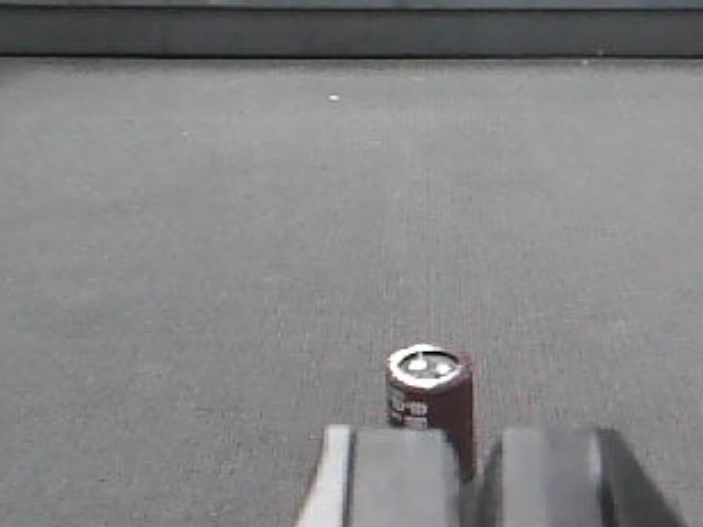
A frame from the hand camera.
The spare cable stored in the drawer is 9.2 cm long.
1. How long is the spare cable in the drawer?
9.2 cm
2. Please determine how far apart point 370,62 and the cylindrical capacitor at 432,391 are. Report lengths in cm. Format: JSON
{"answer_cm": 56.8}
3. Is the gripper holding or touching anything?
It's at a small dark red cylinder, but contact isn't clear.
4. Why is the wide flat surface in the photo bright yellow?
It isn't yellow; it's grey.
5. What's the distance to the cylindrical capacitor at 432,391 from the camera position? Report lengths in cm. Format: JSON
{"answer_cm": 36.3}
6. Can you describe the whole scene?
A small dark reddish cylinder with pale markings and a shiny rim stands upright on a plain grey surface. The tips of two gripper fingers reach in from the bottom of the view, close to the cylinder. A darker band runs across the far edge, and the rest of the surface is mostly bare.
